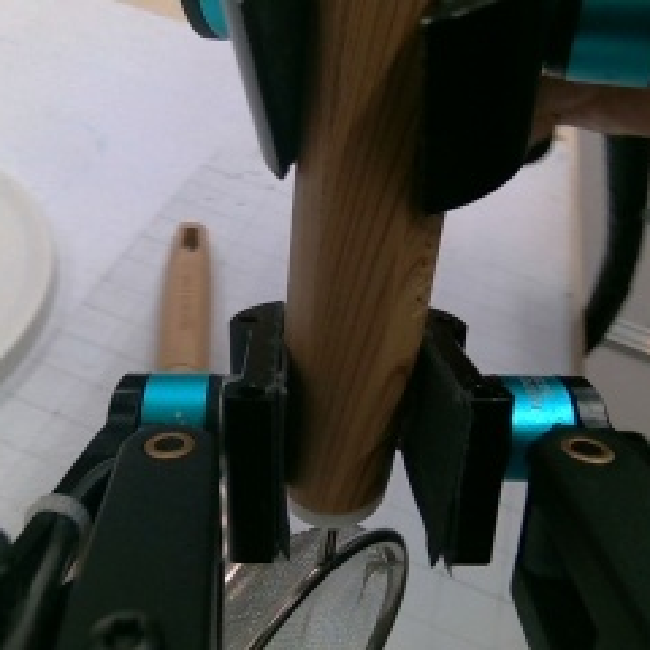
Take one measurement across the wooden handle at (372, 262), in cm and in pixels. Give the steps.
Real size: about 2.1 cm
Opposite edges: (290, 257), (433, 266)
Size in the image = sqrt((433 - 290)^2 + (266 - 257)^2) = 143 px
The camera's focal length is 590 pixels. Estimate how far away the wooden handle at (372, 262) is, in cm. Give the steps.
Depth = focal length * real size / size in the image = 590 * 2.1 / 143 = 8.7 cm
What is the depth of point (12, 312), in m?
0.261
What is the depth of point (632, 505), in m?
0.060
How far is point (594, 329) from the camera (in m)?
0.335
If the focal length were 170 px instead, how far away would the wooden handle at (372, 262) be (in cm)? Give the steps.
Depth = focal length * real size / size in the image = 170 * 2.1 / 143 = 2.5 cm
